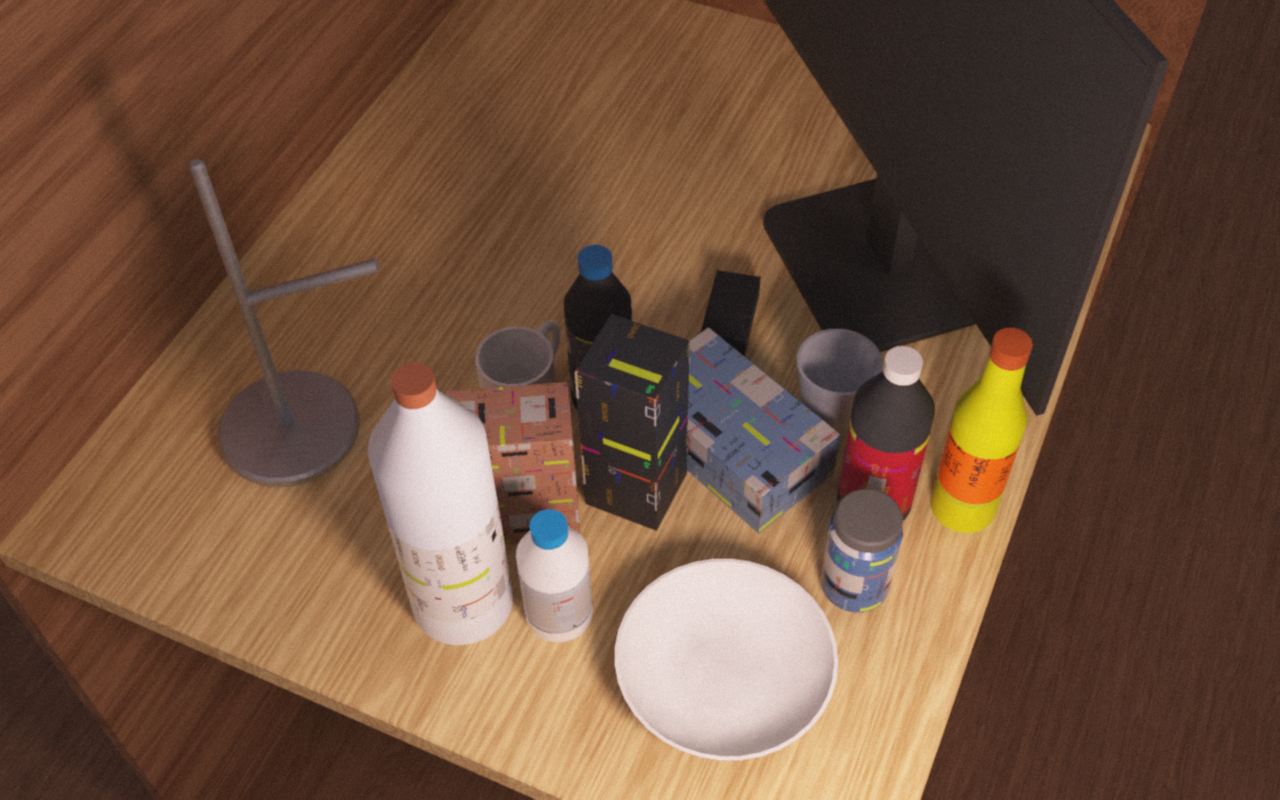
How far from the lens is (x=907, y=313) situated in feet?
4.65

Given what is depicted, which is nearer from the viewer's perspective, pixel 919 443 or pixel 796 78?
pixel 919 443

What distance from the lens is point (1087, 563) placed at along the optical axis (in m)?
2.12

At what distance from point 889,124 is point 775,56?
15.57 inches

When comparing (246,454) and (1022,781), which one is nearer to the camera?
(246,454)

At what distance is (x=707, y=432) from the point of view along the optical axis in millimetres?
1265

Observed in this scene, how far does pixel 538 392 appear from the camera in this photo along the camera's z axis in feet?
3.88

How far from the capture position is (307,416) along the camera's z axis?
134.3 centimetres

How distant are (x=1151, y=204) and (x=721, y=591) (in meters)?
1.70

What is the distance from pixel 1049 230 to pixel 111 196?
0.81 metres

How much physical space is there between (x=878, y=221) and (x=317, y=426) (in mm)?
592

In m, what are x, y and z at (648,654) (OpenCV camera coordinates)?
(0.007, 0.213, 1.185)

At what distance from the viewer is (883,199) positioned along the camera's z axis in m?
1.41

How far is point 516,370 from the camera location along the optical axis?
1371 mm

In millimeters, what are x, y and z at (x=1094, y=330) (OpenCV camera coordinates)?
(771, -118, 2398)

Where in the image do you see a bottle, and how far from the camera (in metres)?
(983, 438), 1.161 metres

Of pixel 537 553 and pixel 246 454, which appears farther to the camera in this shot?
pixel 246 454

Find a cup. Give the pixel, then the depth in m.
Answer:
[835, 372], 1.346 m

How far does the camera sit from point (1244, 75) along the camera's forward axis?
2793mm
